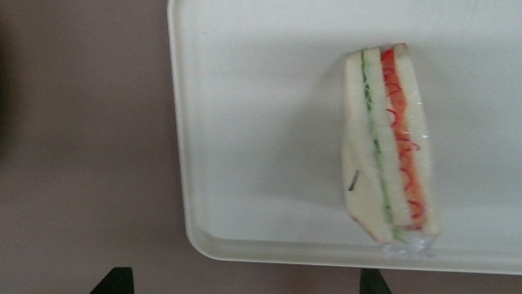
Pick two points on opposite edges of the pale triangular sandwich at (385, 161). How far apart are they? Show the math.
True size ≈ 15.0 cm
Opposite edges: (370, 48), (397, 251)
Apparent size = √((397 − 370)² + (251 − 48)²) = 205 px
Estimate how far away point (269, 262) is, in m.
0.383
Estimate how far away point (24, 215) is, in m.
0.390
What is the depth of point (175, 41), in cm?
30.5
